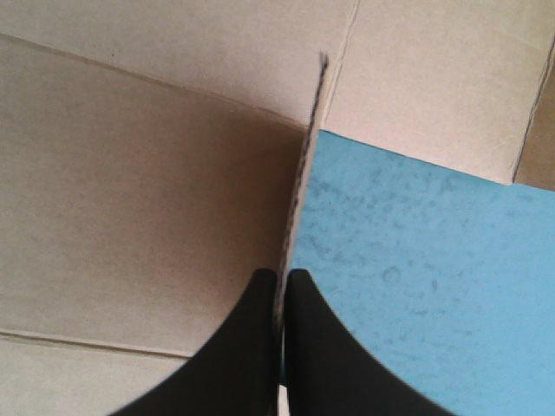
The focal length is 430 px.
The real-world distance between point (x=186, y=97) and point (x=186, y=173) is approximately 28 mm.
Measured from the camera, point (x=404, y=308) is 203 mm away.
Point (x=166, y=155) has a depth from the camera of 160 mm.
Along the camera's viewing axis, point (x=427, y=379) is 213 mm out.
Comparing how far point (x=551, y=89) and point (x=186, y=97) are from the camera, the farther is point (x=551, y=89).
The camera depth at point (x=105, y=16) is 147 mm.
